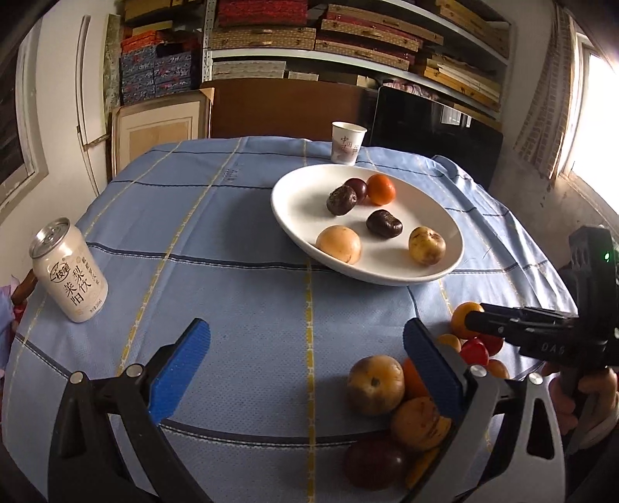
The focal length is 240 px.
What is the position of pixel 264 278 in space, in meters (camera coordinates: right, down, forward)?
(-0.040, 0.022, 0.229)

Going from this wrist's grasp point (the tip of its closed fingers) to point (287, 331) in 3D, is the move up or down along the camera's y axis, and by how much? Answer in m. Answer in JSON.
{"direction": "down", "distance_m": 0.029}

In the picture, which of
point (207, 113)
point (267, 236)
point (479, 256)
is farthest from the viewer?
point (207, 113)

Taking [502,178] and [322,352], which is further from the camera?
[502,178]

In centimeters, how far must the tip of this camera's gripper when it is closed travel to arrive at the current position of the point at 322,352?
6.6

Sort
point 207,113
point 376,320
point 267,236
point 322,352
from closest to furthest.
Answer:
point 322,352 < point 376,320 < point 267,236 < point 207,113

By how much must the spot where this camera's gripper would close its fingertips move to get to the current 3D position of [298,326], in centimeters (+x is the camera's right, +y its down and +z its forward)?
(-0.6, 2.5, 6.4)

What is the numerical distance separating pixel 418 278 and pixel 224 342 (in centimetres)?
17.6

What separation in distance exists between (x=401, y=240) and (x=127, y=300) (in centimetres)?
32.5

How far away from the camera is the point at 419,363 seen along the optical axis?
87 mm

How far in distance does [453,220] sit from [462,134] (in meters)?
1.255

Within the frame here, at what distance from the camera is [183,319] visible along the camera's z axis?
0.601 feet

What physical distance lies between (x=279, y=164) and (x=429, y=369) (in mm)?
434

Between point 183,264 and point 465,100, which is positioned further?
point 465,100

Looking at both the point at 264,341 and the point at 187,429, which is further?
the point at 264,341

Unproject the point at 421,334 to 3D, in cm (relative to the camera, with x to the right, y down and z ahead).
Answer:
(5.0, 3.4, 9.0)

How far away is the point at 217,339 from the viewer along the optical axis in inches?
6.91

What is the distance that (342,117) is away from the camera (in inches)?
43.71

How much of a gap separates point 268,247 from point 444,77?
4.751 feet

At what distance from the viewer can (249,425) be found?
0.129 metres

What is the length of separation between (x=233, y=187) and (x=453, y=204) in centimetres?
42.3

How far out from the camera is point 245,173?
1.291 feet

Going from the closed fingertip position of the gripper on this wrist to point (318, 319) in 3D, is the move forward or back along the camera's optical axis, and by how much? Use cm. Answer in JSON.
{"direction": "forward", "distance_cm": 7.0}

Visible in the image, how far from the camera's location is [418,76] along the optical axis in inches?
37.97

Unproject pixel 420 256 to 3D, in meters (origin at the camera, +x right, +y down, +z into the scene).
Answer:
(0.125, 0.001, 0.240)

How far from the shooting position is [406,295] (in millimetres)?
231

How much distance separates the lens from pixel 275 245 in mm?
264
